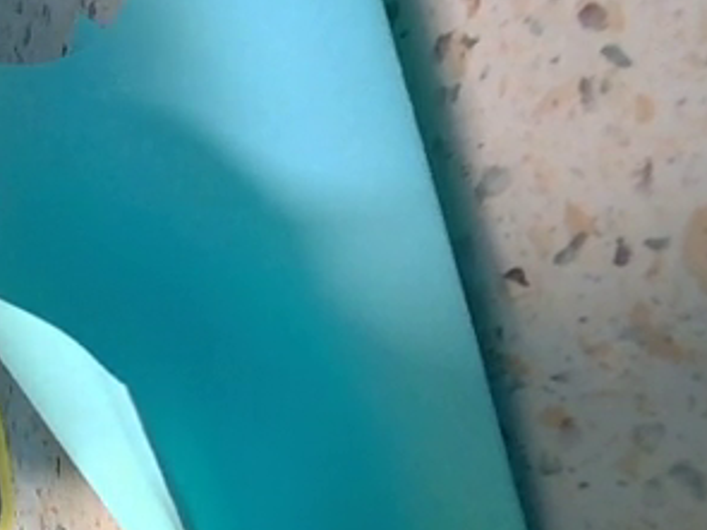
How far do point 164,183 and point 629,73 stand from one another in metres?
0.059

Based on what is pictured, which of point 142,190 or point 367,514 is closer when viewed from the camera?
point 367,514

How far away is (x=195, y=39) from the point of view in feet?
0.346

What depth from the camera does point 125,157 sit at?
0.120 meters

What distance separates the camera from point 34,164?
141 mm

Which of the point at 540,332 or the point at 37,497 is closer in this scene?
the point at 540,332

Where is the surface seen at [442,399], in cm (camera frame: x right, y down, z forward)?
(0.7, 1.1, 8.0)

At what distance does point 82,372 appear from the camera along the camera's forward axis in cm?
11.4

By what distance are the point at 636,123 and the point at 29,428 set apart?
13.2 cm

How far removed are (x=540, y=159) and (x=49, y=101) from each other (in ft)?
0.289

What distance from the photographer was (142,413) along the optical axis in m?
0.109

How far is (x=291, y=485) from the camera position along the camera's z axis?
94 mm

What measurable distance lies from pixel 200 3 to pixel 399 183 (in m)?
0.036

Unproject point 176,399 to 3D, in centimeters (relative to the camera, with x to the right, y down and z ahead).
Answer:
(-2.1, 1.6, 10.8)

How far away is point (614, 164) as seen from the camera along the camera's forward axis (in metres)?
0.072

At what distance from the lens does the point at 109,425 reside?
0.114 meters

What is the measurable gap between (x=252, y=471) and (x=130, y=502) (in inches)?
1.13

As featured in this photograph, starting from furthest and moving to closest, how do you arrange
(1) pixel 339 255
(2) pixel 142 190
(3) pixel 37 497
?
(3) pixel 37 497 > (2) pixel 142 190 > (1) pixel 339 255

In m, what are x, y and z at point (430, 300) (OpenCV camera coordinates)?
(0.006, 0.003, 0.081)

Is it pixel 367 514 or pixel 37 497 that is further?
pixel 37 497

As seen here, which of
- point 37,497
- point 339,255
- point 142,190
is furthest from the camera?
point 37,497

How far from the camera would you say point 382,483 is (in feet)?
0.278

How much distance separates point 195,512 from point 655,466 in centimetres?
5.5
